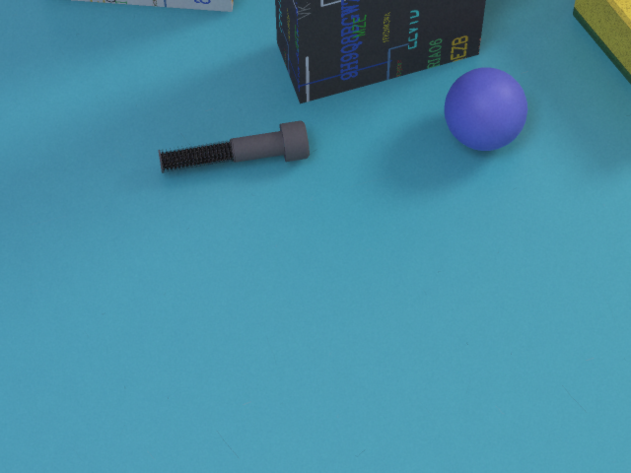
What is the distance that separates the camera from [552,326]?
858mm

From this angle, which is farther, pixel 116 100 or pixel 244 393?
pixel 116 100

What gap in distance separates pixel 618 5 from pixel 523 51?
0.191ft

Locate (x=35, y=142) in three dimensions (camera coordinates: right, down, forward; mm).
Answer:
(-137, -46, 906)

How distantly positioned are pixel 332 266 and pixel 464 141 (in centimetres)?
8.7

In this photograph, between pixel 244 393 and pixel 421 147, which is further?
pixel 421 147

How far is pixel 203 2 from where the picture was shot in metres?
0.935

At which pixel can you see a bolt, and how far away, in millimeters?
[245, 148], 887 millimeters

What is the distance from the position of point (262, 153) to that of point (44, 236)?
0.363 ft

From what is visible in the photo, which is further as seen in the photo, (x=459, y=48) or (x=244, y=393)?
(x=459, y=48)

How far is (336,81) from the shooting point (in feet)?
2.977

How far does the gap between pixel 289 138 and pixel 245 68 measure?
59 millimetres

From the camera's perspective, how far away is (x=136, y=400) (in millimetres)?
841

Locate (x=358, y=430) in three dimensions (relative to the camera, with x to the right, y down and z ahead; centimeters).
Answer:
(1.9, 8.7, 83.4)

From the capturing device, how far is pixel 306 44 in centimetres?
87.1

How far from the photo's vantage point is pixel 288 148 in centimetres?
88.6

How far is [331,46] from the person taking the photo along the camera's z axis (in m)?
0.880

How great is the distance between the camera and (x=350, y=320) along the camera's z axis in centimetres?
86.0
